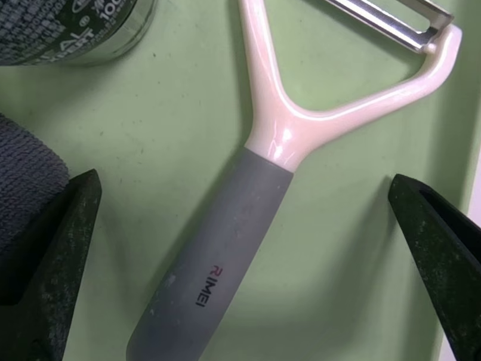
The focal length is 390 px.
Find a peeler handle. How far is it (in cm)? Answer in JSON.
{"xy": [198, 286], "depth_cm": 11.5}
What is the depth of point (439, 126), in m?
0.122
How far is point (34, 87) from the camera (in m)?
0.118
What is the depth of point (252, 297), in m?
0.139
